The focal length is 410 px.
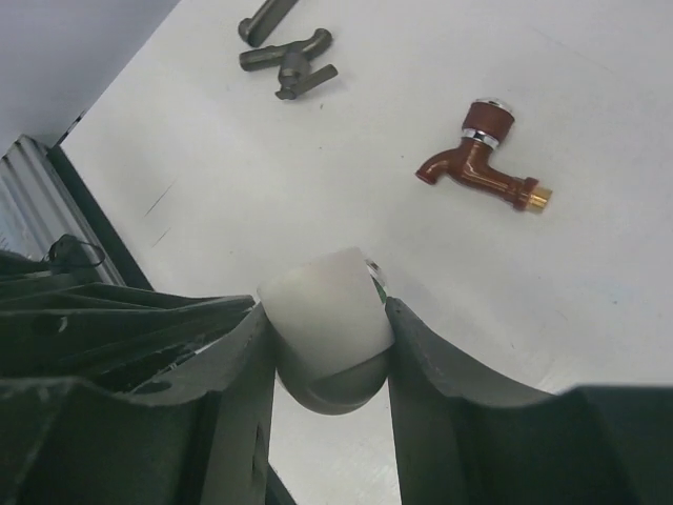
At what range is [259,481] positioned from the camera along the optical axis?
3.76 inches

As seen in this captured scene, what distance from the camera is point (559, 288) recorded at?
31.5cm

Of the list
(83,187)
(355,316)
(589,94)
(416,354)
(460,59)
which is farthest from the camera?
(83,187)

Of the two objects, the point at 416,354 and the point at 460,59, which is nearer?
the point at 416,354

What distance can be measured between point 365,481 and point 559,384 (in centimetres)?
17.1

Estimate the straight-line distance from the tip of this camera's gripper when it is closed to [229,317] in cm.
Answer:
5.2

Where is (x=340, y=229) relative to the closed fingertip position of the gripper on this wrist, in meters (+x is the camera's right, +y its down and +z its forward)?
(0.004, -0.044, 0.240)

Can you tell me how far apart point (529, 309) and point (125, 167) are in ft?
1.59

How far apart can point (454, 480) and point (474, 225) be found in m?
0.30

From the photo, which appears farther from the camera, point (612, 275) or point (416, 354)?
point (612, 275)

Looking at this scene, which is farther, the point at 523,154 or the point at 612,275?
the point at 523,154

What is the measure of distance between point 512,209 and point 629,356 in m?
0.14

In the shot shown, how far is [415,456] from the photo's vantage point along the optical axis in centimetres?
8.6

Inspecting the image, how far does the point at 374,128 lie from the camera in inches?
15.67

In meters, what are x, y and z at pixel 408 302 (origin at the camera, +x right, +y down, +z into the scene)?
(0.061, 0.039, 0.353)

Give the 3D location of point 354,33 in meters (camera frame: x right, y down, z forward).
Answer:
(0.018, -0.236, 0.429)

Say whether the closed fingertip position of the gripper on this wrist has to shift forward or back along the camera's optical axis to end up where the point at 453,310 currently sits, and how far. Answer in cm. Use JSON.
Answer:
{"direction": "forward", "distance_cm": 18.9}

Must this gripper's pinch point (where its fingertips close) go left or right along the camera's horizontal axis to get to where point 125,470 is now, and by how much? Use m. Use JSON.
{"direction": "left", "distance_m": 0.020}

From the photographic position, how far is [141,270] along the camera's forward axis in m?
0.47

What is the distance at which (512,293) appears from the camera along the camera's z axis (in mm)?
326

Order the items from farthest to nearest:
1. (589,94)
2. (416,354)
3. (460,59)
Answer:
(460,59) → (589,94) → (416,354)

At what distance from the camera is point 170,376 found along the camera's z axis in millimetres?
80

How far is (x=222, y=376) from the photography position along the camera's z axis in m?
0.08

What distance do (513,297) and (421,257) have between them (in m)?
0.08

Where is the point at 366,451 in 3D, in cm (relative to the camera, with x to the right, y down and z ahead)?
(2.4, 16.2, 34.0)

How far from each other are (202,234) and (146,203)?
9.7 cm

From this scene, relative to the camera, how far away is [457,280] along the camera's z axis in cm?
34.2
